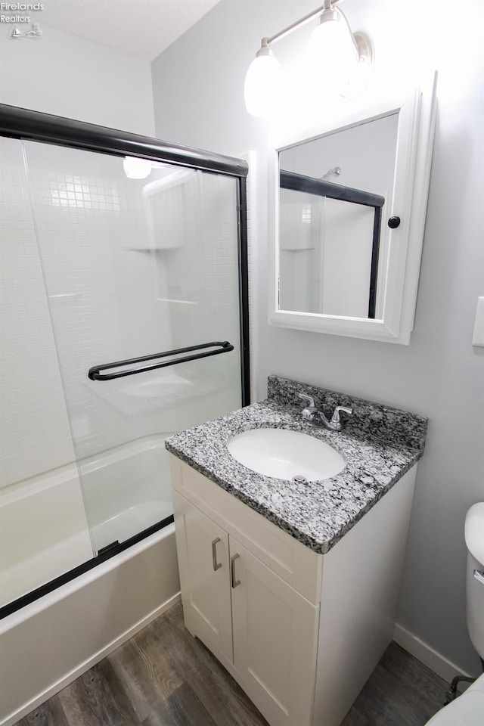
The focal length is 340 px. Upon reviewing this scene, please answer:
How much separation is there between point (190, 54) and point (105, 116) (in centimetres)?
49

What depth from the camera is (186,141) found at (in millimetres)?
1623

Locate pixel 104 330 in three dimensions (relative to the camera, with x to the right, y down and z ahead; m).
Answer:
(-0.63, -0.15, 1.56)

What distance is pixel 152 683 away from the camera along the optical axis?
3.92 feet

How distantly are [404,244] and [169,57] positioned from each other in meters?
1.51

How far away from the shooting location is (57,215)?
52.1 inches

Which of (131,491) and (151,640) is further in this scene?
(131,491)

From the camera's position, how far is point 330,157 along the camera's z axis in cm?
107

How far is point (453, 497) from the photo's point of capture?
1.03 metres

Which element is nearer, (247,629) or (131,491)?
(247,629)

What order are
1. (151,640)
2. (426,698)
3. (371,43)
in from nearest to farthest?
1. (371,43)
2. (426,698)
3. (151,640)

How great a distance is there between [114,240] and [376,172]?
1.13 meters

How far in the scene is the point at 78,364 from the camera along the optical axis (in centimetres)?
139

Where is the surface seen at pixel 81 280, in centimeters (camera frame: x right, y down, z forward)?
(-69, -35, 146)

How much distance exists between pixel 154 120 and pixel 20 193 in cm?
80

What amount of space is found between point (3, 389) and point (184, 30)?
1780 mm

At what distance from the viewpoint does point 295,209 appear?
1193 mm

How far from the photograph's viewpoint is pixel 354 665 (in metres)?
1.03

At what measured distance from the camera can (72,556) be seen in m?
1.60

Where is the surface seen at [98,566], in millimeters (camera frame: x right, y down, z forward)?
(-526, 748, 1243)

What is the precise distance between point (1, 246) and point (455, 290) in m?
1.76

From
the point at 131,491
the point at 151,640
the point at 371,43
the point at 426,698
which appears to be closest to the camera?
the point at 371,43
